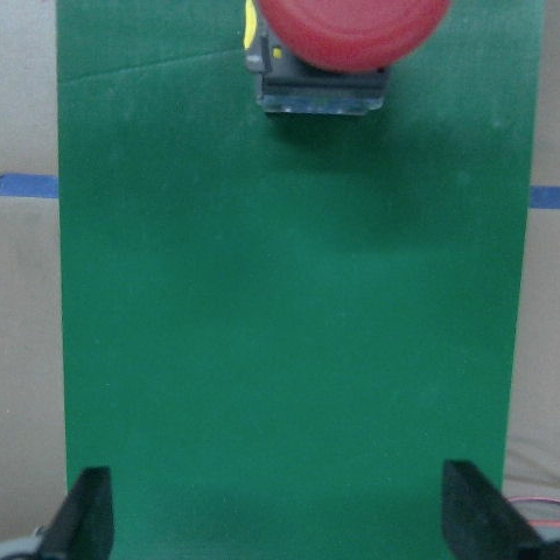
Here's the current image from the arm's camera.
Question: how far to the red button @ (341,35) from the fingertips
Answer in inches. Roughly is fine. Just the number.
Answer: 5

